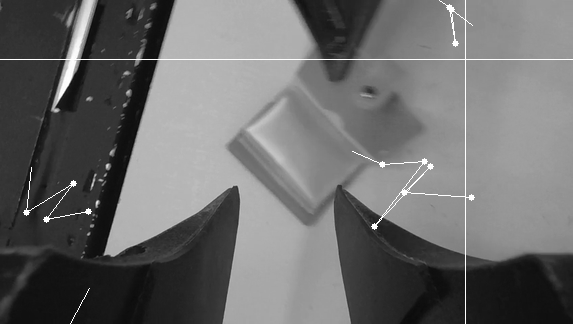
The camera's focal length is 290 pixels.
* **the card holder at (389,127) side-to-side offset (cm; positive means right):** 8
